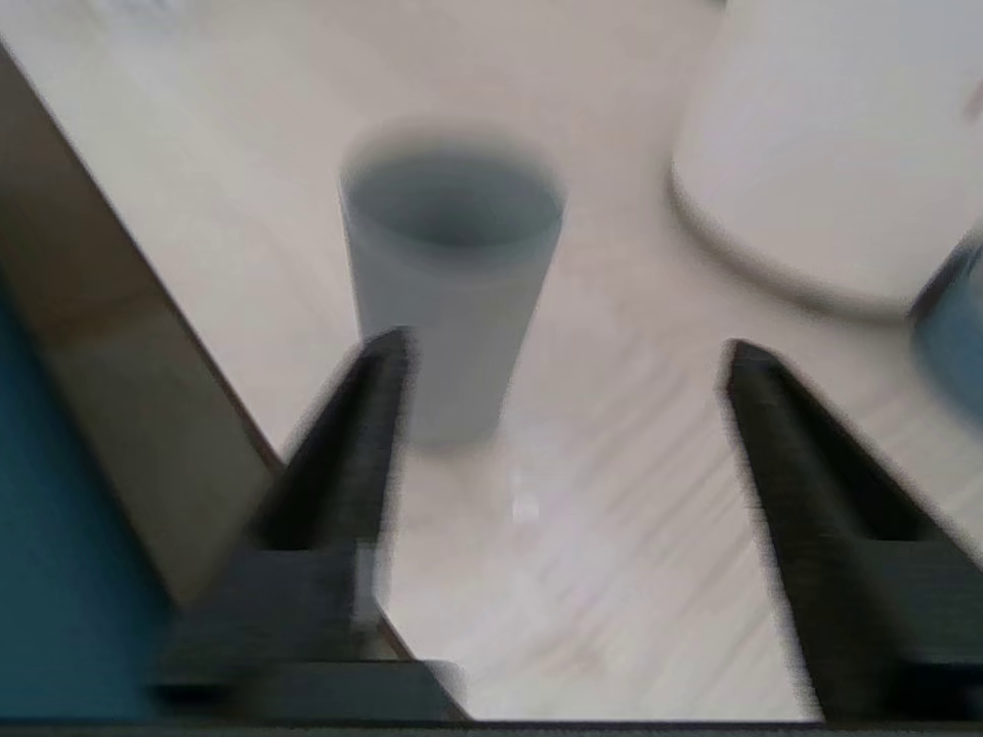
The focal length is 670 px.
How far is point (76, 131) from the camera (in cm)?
40.4
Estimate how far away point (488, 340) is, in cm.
23.5
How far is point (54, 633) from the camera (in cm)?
46.3
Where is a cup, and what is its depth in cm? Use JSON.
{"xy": [453, 276], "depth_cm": 20.5}
